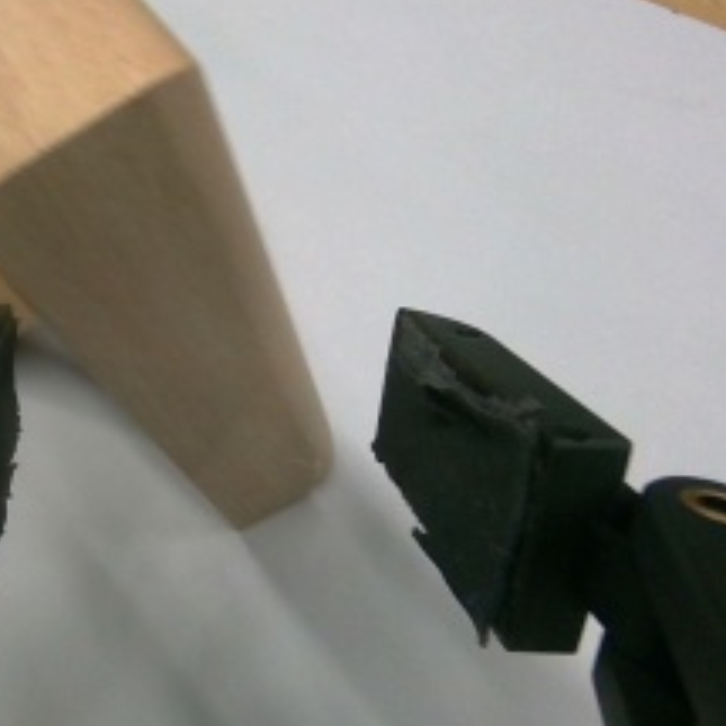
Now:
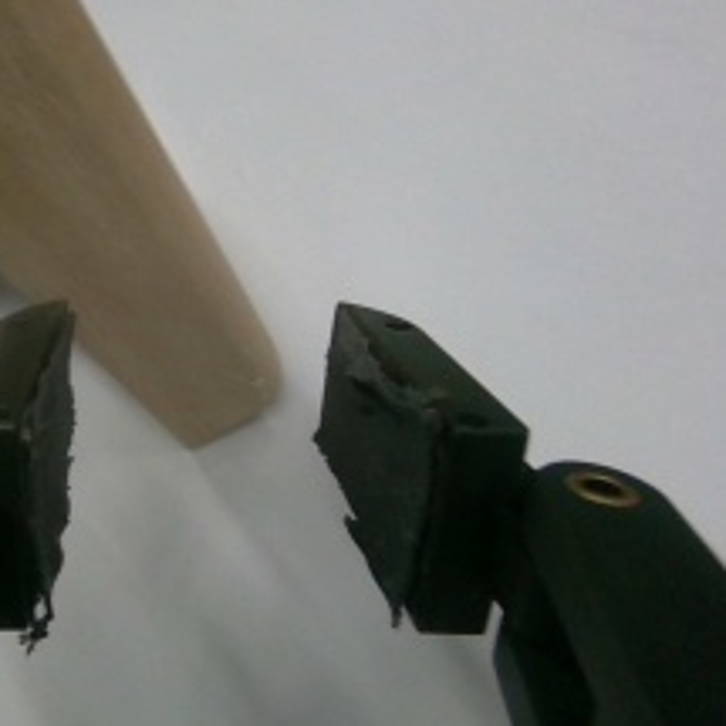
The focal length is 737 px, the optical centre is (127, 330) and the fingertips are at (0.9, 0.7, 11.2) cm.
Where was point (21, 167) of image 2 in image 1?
[139, 280]
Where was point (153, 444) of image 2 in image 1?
[200, 524]
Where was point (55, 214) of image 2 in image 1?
[162, 323]
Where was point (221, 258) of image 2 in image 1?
[301, 353]
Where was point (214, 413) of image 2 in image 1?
[269, 496]
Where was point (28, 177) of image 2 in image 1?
[144, 289]
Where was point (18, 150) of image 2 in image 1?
[140, 264]
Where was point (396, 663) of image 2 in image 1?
out of view
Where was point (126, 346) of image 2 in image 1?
[195, 436]
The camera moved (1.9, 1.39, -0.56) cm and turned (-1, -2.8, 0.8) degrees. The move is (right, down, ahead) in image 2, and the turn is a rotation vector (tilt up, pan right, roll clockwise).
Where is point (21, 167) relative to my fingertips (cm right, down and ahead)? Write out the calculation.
Match in image 1: (139, 280)
Lens distortion: small
With the camera's turn undone = (139, 280) rotated by (1, 2.8, -0.8) degrees = (174, 267)
Disparity in x = 174 - 21 = 153 px
Pixels from centre = 174 - 127 = 47 px
Depth = (focal length · move right - pixels from centre · move ahead) / disparity = (737 · 1.9 - 47 · (-0.56)) / 153 = (1400.3 - (-26.32)) / 153 = 1426.62 / 153 = 9.3 cm
Right of the camera = (x - centre x) · depth / focal length = (21 - 127) · 9.3 / 737 = -1.3 cm
Down from the camera = (y - centre y) · depth / focal length = (167 - 330) · 9.3 / 737 = -2.1 cm
From the fingertips = (right, down, depth) - fingertips = (-1.3, -2.1, 9.3) - (0.9, 0.7, 11.2) = (-2.2, -2.8, -1.9) cm
Between the fingers? no
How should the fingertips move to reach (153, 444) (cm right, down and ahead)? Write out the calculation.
Match in image 1: (200, 524)
Lens distortion: small
With the camera's turn undone = (200, 524) rotated by (1, 2.8, -0.8) degrees = (239, 510)
Disparity in x = 239 - 153 = 86 px
Pixels from centre = 239 - 127 = 112 px
Depth = (focal length · move right - pixels from centre · move ahead) / disparity = (737 · 1.9 - 112 · (-0.56)) / 86 = (1400.3 - (-62.72)) / 86 = 1463.02 / 86 = 17.0 cm
Right of the camera = (x - centre x) · depth / focal length = (153 - 127) · 17.0 / 737 = 0.6 cm
Down from the camera = (y - centre y) · depth / focal length = (444 - 330) · 17.0 / 737 = 2.6 cm
From the fingertips = (right, down, depth) - fingertips = (0.6, 2.6, 17.0) - (0.9, 0.7, 11.2) = (-0.3, 1.9, 5.8) cm
Between the fingers? no
